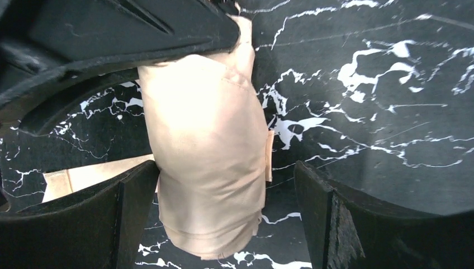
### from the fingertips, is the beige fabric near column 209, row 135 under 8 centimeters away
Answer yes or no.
Yes.

